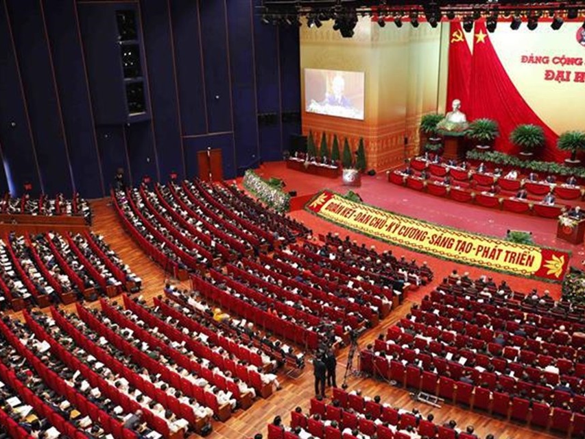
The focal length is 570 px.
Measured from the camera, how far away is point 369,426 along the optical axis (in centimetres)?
1134

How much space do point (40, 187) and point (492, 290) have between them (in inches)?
860

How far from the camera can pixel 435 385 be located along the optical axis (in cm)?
1337

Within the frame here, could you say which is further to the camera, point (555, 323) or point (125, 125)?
point (125, 125)

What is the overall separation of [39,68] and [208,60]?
8386 mm

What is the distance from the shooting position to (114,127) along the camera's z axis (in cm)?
2919

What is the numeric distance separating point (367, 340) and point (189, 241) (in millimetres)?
8736

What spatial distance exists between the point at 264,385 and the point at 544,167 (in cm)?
1891

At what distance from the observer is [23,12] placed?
25.9 metres

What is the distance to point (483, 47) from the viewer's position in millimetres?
28842

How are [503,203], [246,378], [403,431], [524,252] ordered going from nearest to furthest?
1. [403,431]
2. [246,378]
3. [524,252]
4. [503,203]

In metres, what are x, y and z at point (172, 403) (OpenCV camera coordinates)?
(-2.63, 4.04, 12.54)

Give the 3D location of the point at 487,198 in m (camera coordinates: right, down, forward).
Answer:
(8.58, -0.92, 24.78)

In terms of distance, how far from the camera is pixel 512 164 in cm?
2741

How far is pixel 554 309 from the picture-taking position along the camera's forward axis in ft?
52.0

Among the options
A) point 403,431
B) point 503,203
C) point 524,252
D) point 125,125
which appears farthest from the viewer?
point 125,125

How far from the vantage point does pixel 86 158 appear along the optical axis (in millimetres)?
28822

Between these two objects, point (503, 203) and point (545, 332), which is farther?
point (503, 203)

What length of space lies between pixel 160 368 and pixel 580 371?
32.4 ft

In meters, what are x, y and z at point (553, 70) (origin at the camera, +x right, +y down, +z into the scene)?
(12.39, -7.07, 26.60)

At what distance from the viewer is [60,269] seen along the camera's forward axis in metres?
20.0

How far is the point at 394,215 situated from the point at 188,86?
45.6 ft

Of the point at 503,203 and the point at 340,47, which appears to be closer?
the point at 503,203
